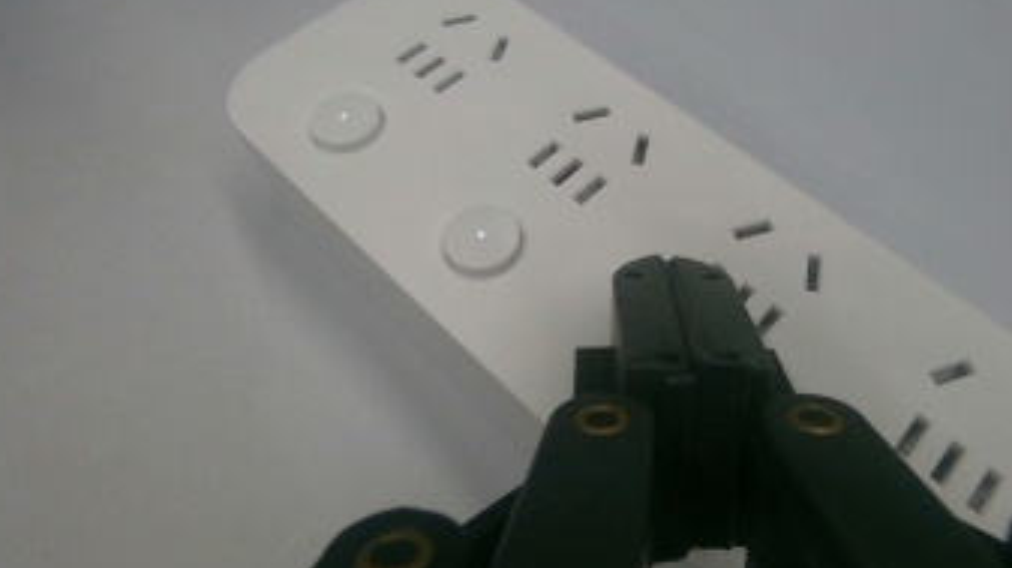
Query: How wide is the round button at x=481, y=241 from the gripper's point of view?
Result: 1.4 cm
